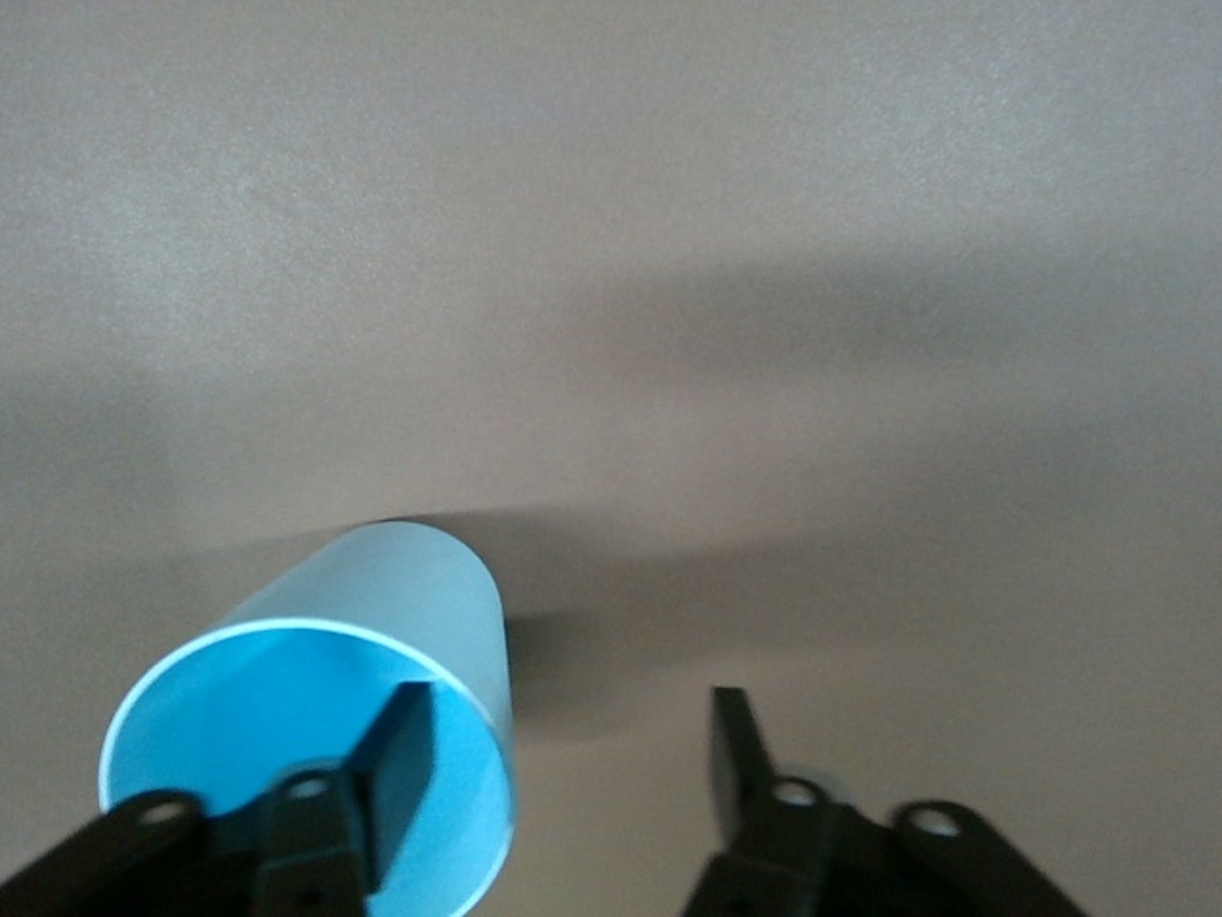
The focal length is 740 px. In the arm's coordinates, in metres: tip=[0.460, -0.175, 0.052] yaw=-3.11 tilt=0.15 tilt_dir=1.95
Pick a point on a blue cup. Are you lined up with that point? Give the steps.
Blue cup: pixel (270, 696)
Spot straight below the gripper: (571, 627)
Error right in the image: about -0.075 m
Error up in the image: about 0.001 m
Image right, in the arm's axes = (cos(yaw), sin(yaw)) = (cos(-3.11), sin(-3.11)) = (-1.000, -0.032)
Image up, in the arm's axes = (-sin(yaw), cos(yaw)) = (0.032, -1.000)
Move = error right * image right + error up * image up = -0.075 * (-1.000, -0.032) + 0.001 * (0.032, -1.000) = (0.075, 0.001) m
Goal = tip + move = (0.460, -0.175) + (0.075, 0.001) = (0.535, -0.174) m
Distance to move = sqrt(0.075^2 + 0.001^2) = 0.075 m
Lined up (within 0.02 m)? 0.075 >= 0.02, so no
